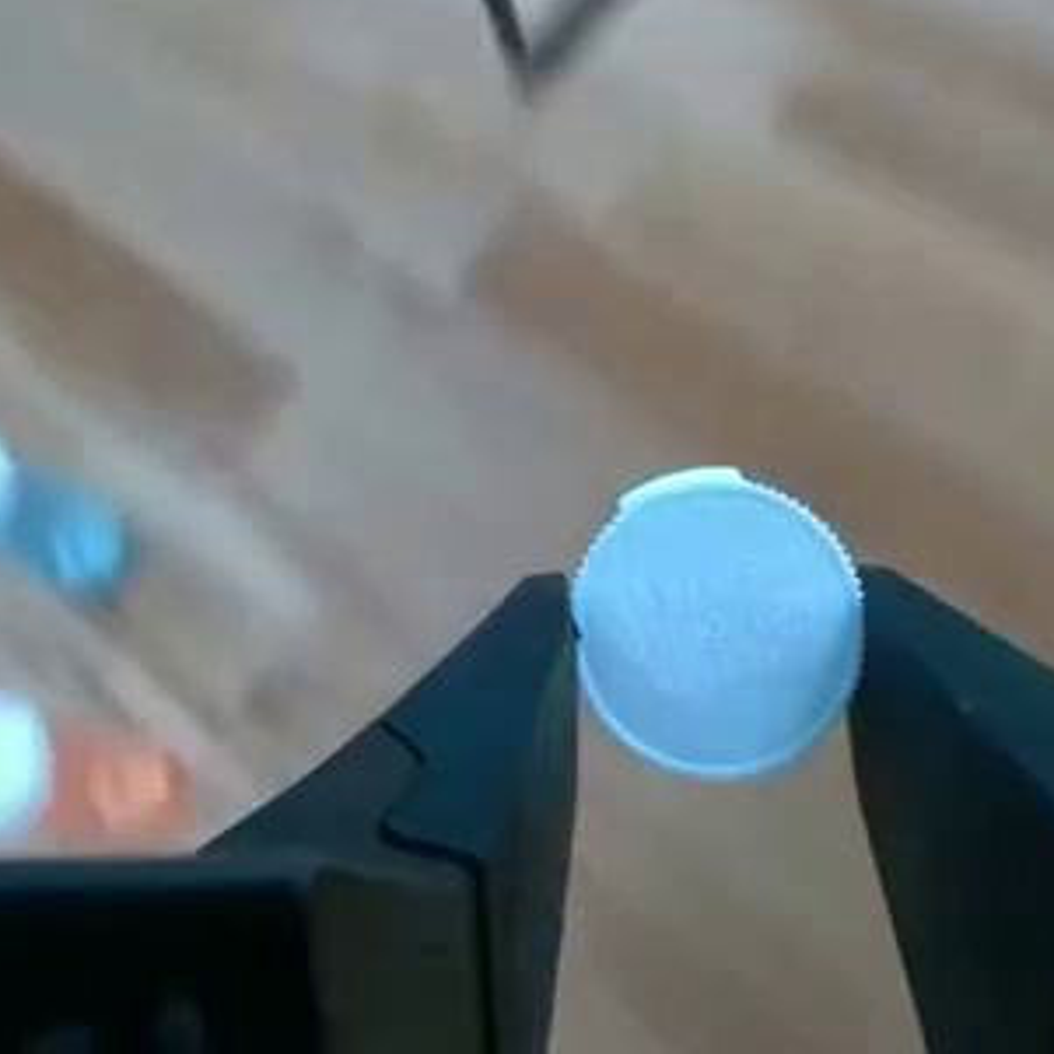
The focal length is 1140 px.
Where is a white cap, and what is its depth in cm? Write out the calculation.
Pixel: (719, 625)
Edge pixels: (697, 467), (743, 775)
Size in the image = sqrt((743 - 697)**2 + (775 - 467)**2) = 311 px
Real size ~ 2.6 cm
Distance from the camera = focal length * real size / size in the image = 1140 * 2.6 / 311 = 9.5 cm
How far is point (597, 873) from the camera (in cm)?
26.4
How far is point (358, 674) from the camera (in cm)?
29.1
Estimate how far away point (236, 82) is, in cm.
37.3
